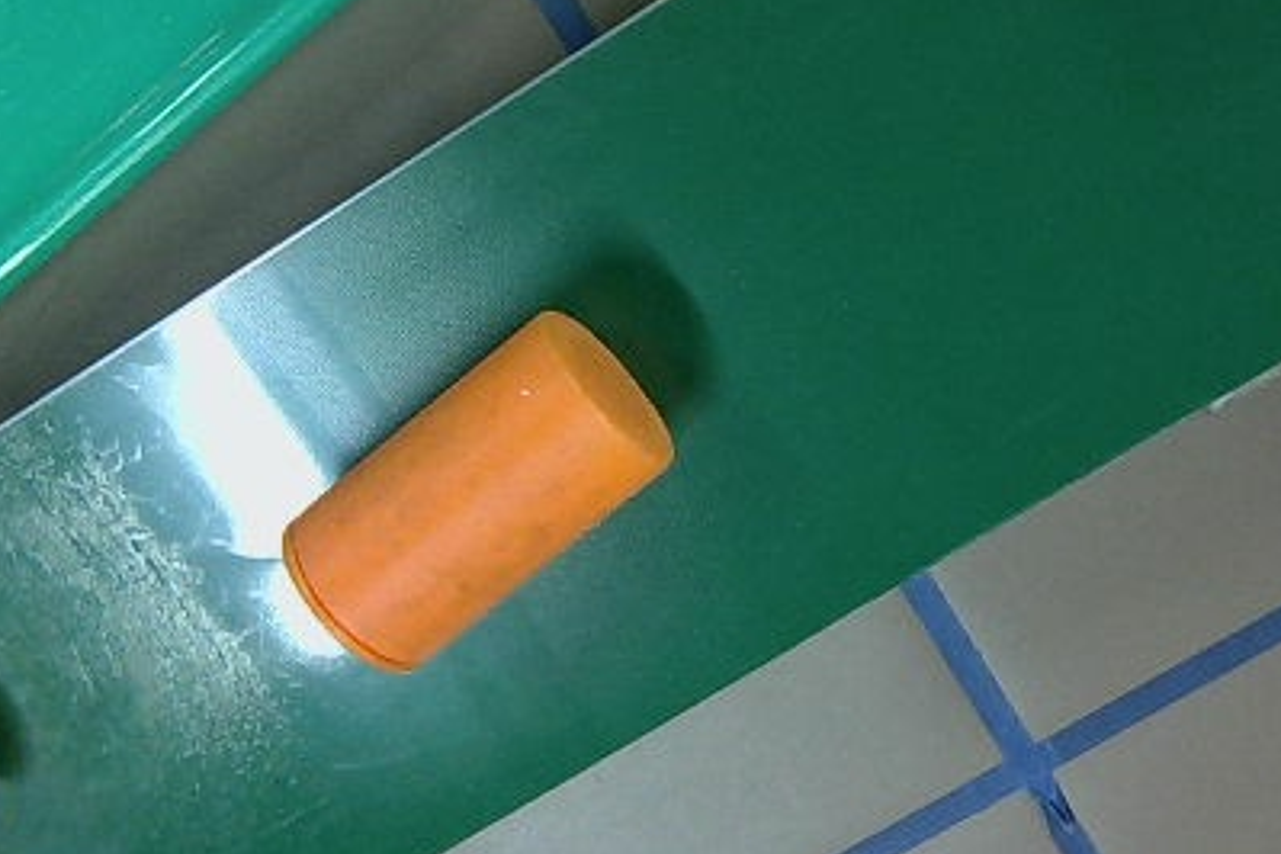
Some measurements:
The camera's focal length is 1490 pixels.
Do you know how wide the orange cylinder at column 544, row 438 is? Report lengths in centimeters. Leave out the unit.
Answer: 4.6
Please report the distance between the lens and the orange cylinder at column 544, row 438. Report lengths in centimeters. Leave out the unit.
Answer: 33.8
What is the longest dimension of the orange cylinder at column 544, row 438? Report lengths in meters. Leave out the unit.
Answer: 0.091
